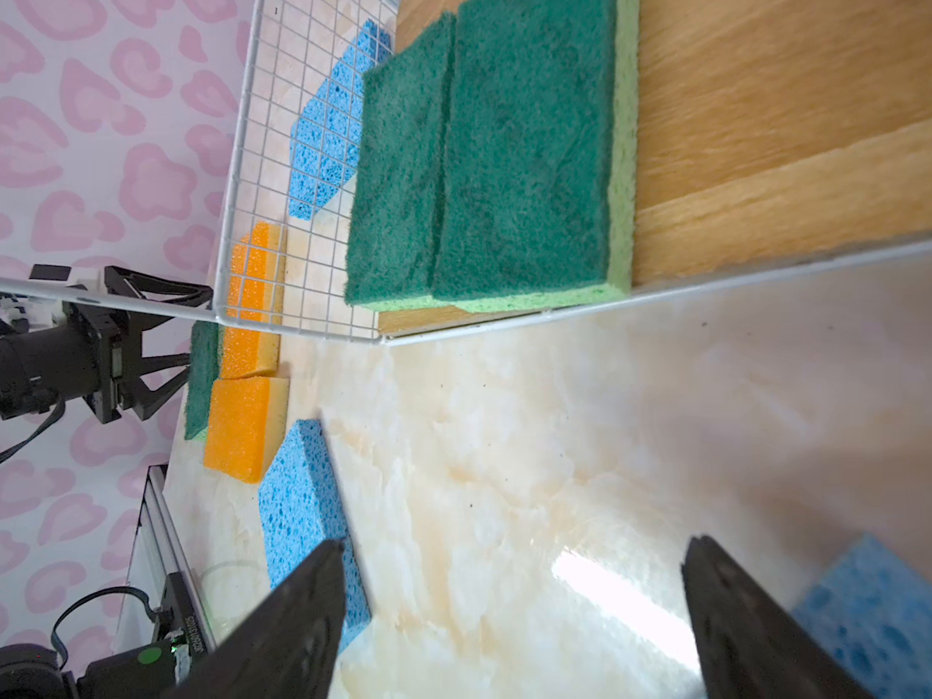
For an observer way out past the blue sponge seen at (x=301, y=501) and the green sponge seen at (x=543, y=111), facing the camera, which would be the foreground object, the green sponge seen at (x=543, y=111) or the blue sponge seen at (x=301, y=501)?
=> the blue sponge
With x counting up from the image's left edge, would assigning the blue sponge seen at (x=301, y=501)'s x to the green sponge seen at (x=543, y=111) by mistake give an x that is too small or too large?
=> too small
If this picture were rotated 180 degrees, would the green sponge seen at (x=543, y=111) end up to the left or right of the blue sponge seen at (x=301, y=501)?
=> left
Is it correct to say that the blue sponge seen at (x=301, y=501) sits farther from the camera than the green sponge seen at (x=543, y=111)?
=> yes
